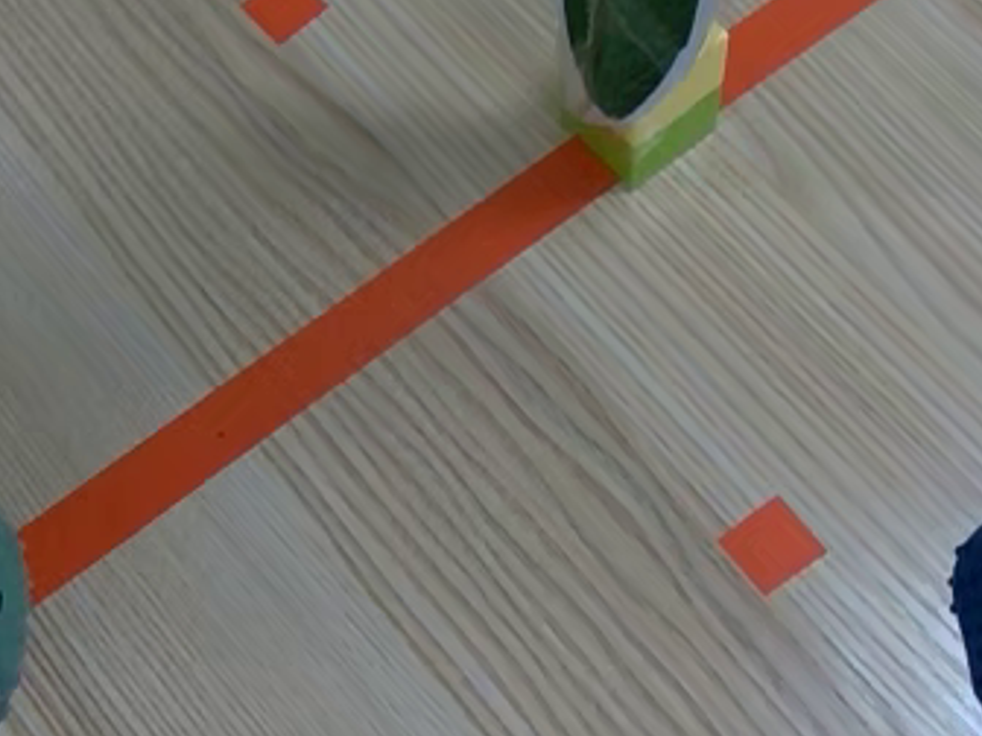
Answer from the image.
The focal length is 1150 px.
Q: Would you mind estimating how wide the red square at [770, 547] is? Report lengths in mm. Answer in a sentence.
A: A gripper closing on the red square at [770, 547] needs an opening of about 20 mm.
